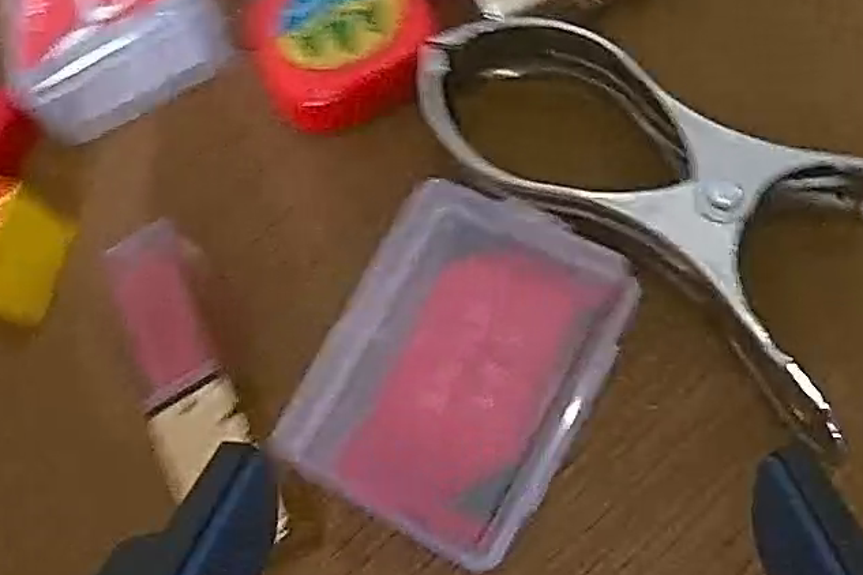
Which way should a virtual pan shift the view, left or right, so that the lipstick drifts toward the edge?
right
The lipstick is not as close as the red card near (471, 360) to which side edge of the photo, right or left?
right
Is this statement true or false: the red tape measure is not to the right of the red card near (471, 360)?
true
If the photo were rotated 90 degrees clockwise, which would be further right: the lipstick or the red tape measure?
the red tape measure
